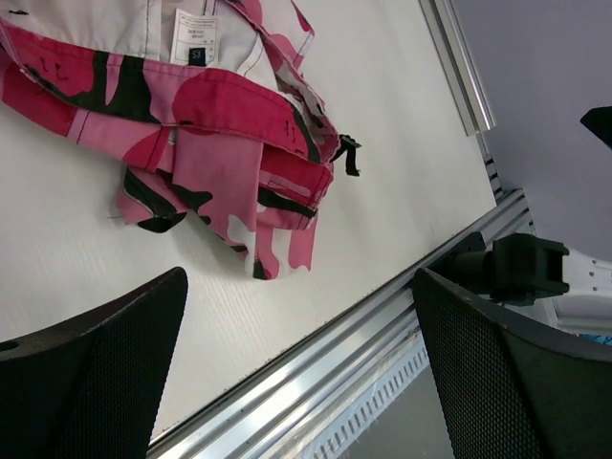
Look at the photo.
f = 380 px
Pixel (x=297, y=229) sits 36 centimeters from the camera.
Of pixel (x=133, y=181) and pixel (x=576, y=223), the lower depth value goes to pixel (x=133, y=181).
In camera coordinates, pixel (x=260, y=98) has a depth of 29 centimeters.
